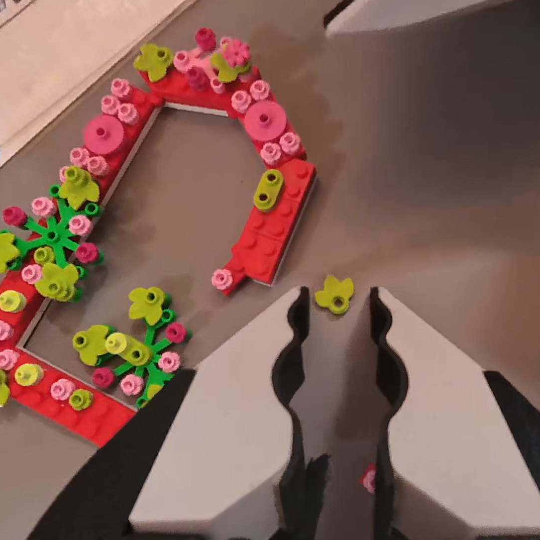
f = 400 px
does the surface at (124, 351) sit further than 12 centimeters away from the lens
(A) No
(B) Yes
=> B
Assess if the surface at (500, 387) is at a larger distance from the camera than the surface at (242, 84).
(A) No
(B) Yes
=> A
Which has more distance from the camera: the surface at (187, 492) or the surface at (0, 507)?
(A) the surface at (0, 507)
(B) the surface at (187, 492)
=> A
